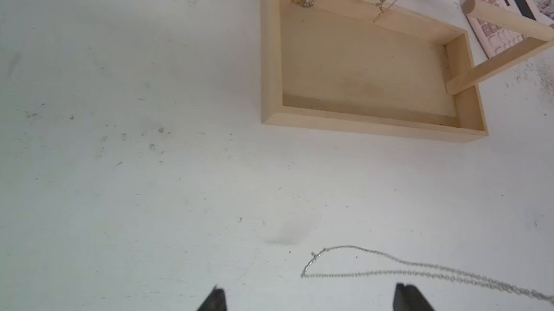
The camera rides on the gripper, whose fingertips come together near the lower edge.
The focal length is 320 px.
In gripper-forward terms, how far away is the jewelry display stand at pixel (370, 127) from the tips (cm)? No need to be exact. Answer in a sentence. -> The along-axis distance from the fingertips to the jewelry display stand at pixel (370, 127) works out to 25cm.
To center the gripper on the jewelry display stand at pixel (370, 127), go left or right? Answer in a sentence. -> Horizontally, the jewelry display stand at pixel (370, 127) is offset from the gripper to the right.
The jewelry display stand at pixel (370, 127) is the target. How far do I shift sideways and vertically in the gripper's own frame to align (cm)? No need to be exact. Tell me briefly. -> Shift 6cm to the right and 8cm down.
